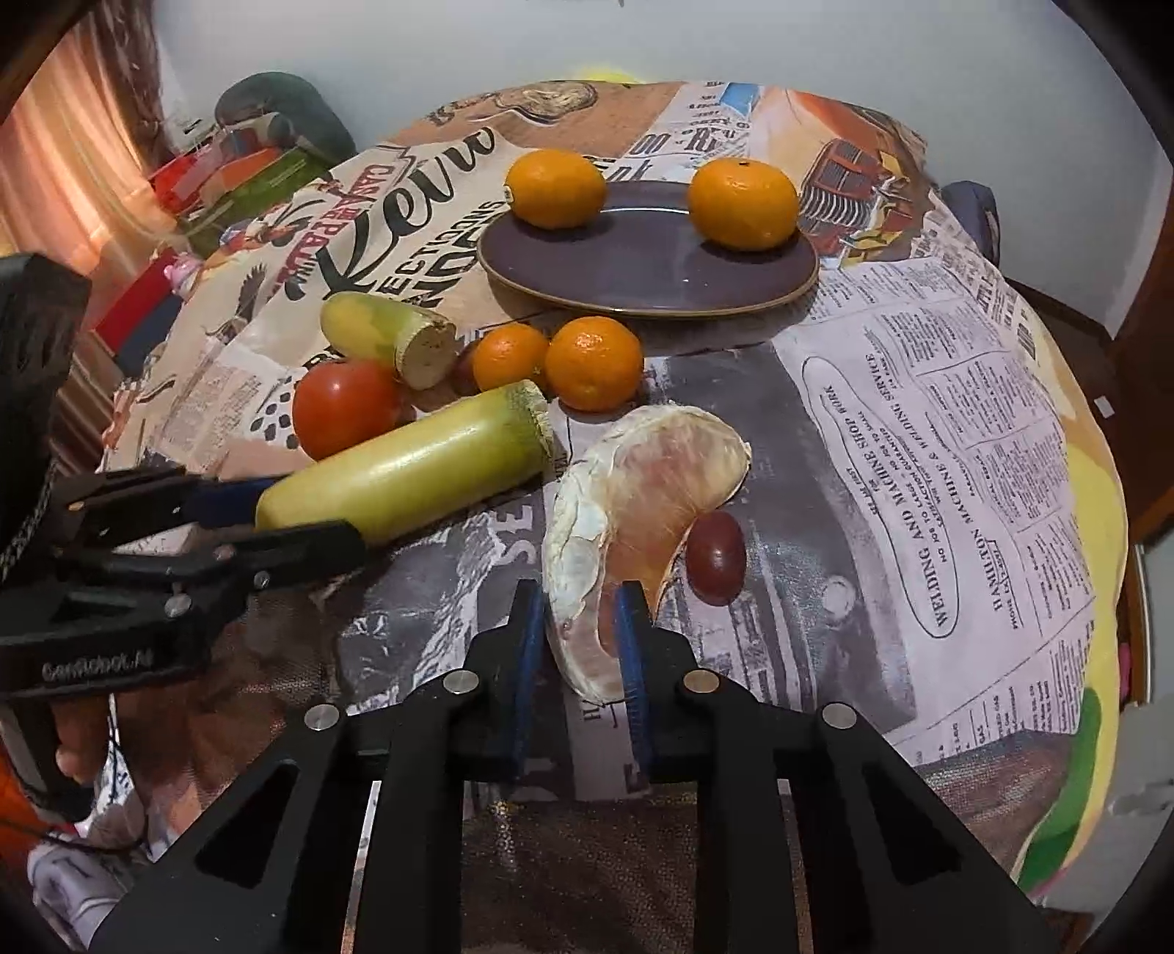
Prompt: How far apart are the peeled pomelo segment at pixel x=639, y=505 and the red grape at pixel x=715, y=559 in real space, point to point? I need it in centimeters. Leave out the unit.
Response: 3.1

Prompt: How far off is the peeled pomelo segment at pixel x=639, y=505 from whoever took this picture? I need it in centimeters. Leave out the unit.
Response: 12.5

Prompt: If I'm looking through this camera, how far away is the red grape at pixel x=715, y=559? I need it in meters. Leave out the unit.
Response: 0.132

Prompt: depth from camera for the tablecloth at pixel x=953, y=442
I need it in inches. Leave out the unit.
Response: 5.7

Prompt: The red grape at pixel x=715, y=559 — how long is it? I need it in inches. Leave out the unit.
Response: 1.2

